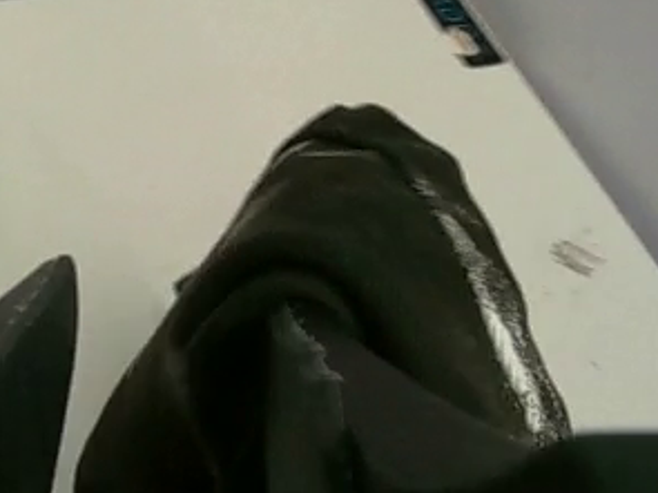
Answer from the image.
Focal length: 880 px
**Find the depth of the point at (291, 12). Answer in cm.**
Estimated at 59.8 cm.

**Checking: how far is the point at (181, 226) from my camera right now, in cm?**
It's about 47.3 cm away.

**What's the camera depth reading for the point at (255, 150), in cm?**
The point at (255, 150) sits about 51.9 cm away.

